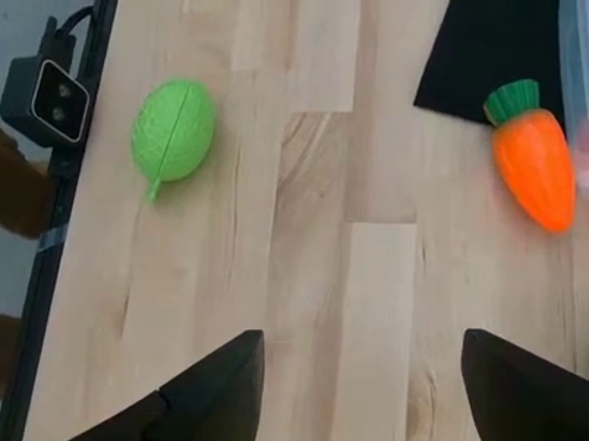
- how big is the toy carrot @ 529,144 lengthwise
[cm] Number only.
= 9
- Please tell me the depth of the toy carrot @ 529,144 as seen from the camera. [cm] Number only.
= 26
